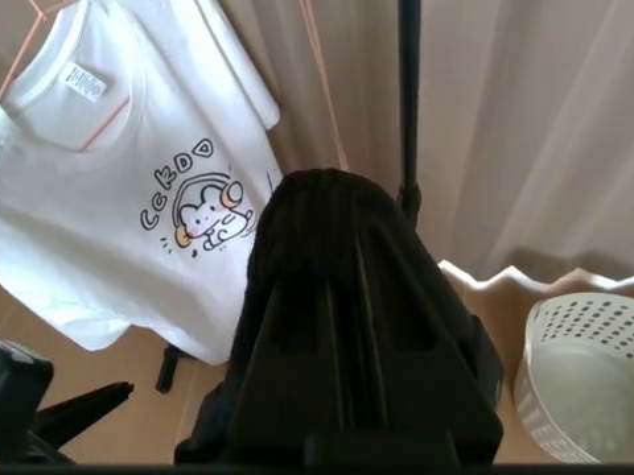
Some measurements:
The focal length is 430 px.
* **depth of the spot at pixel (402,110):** 476 millimeters
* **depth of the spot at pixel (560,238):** 1129 millimeters
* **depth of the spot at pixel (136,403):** 1361 millimeters
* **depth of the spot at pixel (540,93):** 734 millimeters
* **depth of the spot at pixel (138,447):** 1296 millimeters
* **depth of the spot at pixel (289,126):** 863 millimeters
